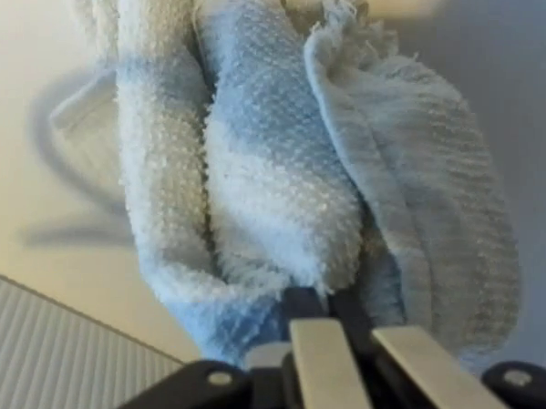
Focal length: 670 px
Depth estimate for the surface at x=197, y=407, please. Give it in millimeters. 99 millimeters
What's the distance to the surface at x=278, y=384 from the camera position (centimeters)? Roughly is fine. 11 centimeters
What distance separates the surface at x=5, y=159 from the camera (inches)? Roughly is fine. 13 inches
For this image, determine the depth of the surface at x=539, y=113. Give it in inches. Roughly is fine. 13 inches
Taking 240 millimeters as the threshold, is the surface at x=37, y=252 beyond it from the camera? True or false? True
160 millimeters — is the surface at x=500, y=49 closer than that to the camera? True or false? False
